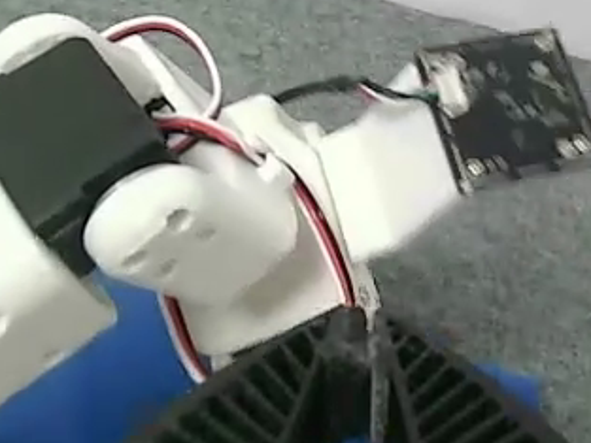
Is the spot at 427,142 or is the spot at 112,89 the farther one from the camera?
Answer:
the spot at 427,142
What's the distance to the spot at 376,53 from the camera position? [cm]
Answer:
approximately 52.0 cm
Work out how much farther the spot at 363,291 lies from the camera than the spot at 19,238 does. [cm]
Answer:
approximately 6.0 cm
